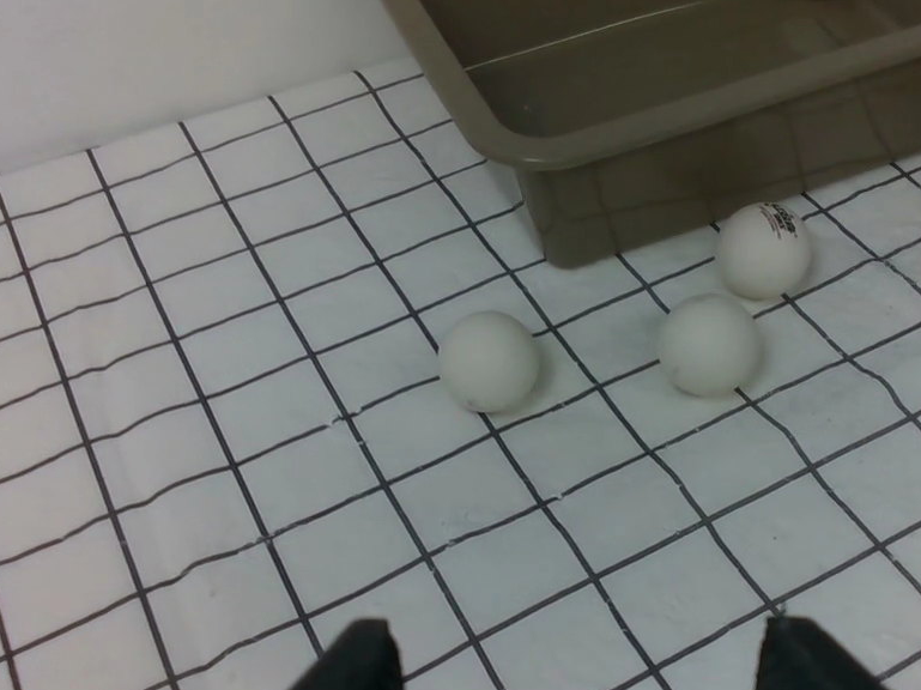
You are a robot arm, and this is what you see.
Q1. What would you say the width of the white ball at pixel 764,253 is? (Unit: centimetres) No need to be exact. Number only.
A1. 4

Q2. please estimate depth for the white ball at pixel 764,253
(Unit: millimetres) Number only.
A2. 445

